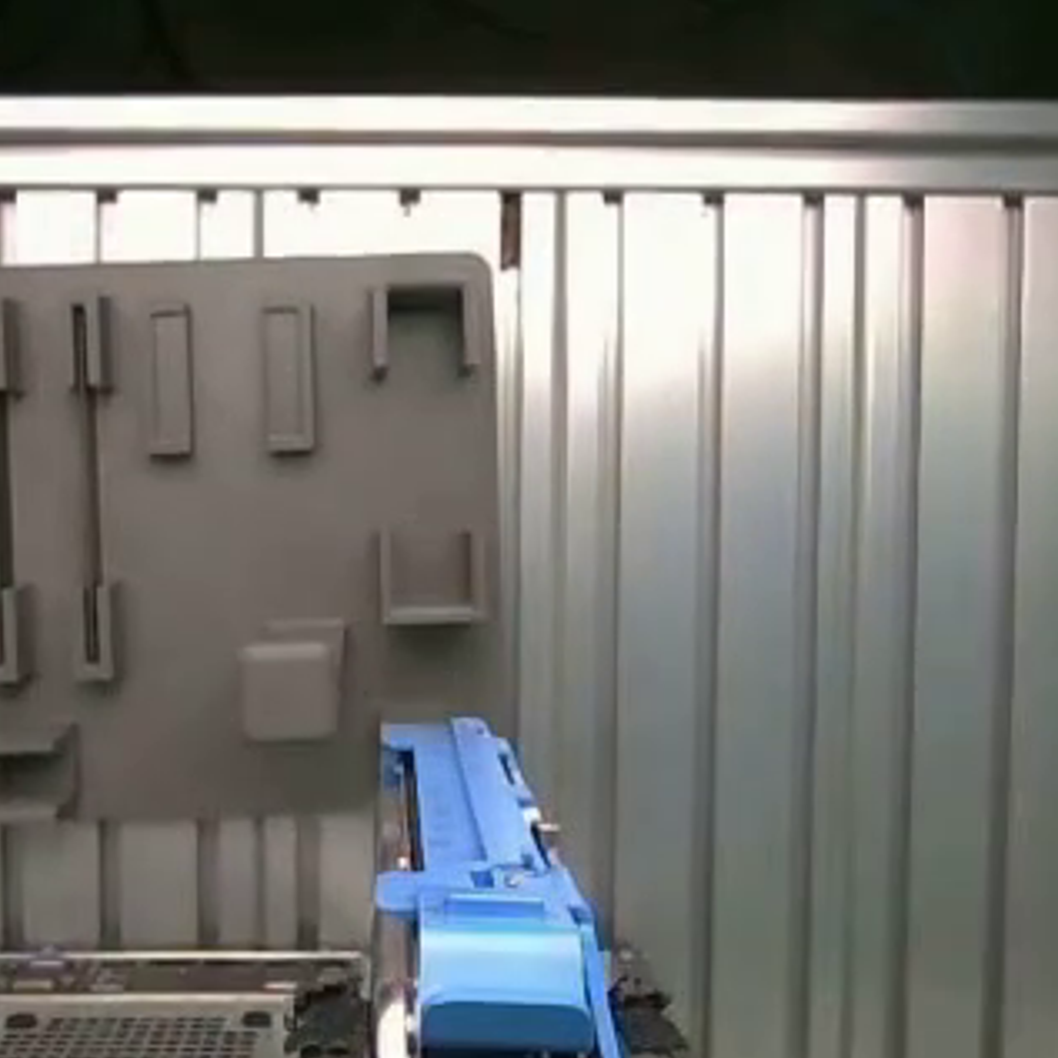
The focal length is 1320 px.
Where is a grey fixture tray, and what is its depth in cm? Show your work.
Location: (231, 458)
Opposite edges: (221, 263), (242, 814)
Size in the image = √((242 − 221)² + (814 − 263)²) = 551 px
Actual size ≈ 21.6 cm
Distance from the camera = focal length × actual size ÷ size in the image = 1320 × 21.6 ÷ 551 = 51.7 cm
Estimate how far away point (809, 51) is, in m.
1.328
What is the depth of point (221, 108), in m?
0.516
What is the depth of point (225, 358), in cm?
51.2
